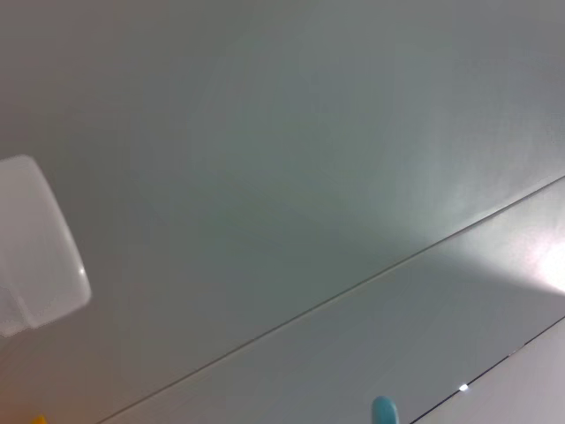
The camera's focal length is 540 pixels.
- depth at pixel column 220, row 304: 53.1 cm.
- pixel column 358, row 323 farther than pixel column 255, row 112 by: 23.9 cm.
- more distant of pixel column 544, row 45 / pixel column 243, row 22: Pixel column 544, row 45.
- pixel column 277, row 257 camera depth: 54.4 cm.
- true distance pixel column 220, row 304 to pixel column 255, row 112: 19.7 cm.
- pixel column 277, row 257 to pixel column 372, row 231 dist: 12.8 cm.
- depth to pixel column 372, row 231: 61.1 cm.
